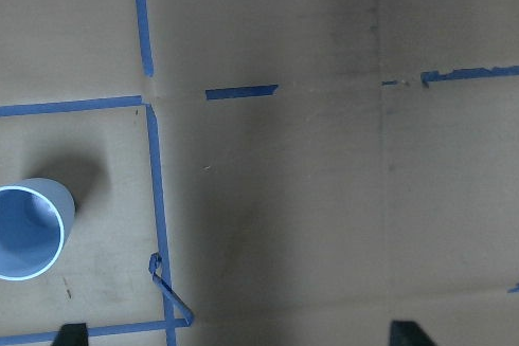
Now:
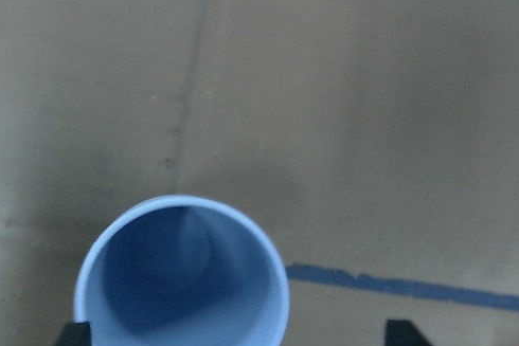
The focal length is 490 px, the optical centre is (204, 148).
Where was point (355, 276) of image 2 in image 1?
[490, 69]
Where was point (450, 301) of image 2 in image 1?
out of view
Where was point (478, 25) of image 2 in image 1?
out of view
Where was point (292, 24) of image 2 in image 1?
out of view
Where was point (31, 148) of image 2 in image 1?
[299, 38]
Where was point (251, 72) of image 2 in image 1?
out of view
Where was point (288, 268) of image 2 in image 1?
[452, 72]
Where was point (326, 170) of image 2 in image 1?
[464, 11]
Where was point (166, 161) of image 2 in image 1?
[373, 27]
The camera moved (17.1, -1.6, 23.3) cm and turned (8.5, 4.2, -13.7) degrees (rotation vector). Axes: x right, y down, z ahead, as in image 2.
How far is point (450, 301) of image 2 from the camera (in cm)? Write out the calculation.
Match in image 1: out of view, so can't triangulate
Depth by eye ≈ 30.4 cm
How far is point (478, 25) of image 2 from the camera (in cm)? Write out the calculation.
Match in image 1: out of view, so can't triangulate
Depth by eye ≈ 30.5 cm
